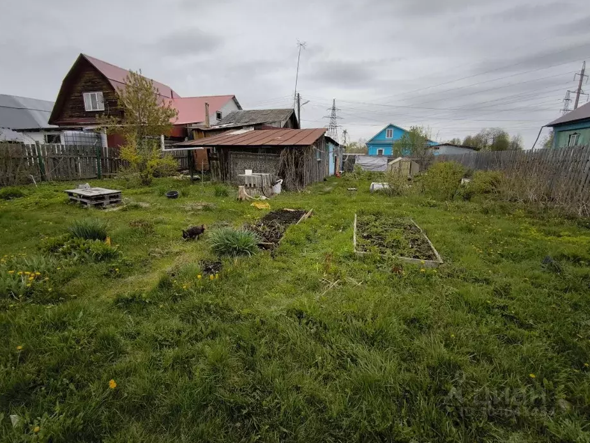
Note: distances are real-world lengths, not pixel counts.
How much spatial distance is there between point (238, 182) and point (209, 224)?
705 cm

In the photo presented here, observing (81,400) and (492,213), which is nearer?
(81,400)

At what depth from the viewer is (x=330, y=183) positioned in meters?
15.0

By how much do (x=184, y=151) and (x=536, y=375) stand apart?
818 inches

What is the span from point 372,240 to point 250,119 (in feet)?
65.1

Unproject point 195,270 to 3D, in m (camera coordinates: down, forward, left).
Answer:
(0.68, 3.74, 1.41)

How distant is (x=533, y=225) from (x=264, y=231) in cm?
642

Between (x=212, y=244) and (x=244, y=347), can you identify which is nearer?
(x=244, y=347)

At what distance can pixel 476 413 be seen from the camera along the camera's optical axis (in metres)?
1.93

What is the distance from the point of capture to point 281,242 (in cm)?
504

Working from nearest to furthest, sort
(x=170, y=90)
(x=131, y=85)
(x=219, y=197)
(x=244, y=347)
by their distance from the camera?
(x=244, y=347) → (x=219, y=197) → (x=131, y=85) → (x=170, y=90)

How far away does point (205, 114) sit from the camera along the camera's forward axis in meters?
20.1

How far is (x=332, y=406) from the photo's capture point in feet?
6.31

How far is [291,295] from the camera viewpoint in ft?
11.0

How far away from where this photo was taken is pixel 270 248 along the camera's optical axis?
4880mm

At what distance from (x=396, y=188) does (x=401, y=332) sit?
8953 millimetres

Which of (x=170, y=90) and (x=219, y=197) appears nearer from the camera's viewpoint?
(x=219, y=197)

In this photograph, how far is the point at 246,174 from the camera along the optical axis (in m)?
11.9

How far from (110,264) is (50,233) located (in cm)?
226

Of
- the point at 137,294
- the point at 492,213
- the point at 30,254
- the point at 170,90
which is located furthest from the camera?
the point at 170,90

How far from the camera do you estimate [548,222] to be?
6735 millimetres

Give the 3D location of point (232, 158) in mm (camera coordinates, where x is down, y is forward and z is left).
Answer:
(-3196, 13314, 3177)

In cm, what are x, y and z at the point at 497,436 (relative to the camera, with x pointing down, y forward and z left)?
(136, 177, -129)
